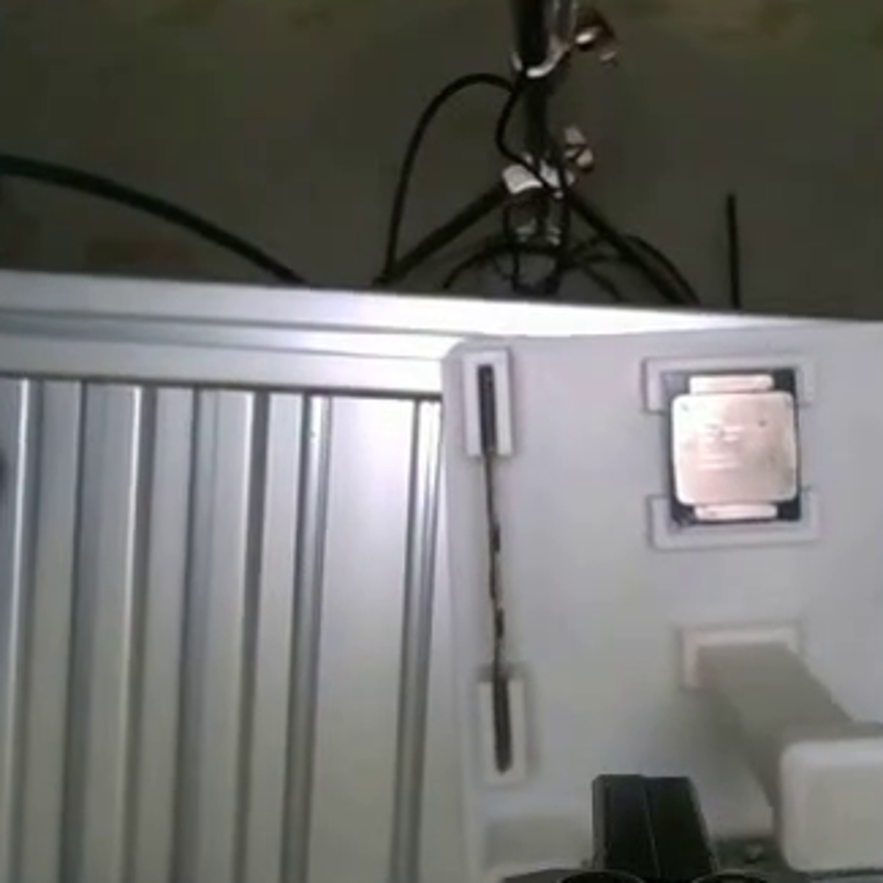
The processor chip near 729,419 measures 4 cm across.
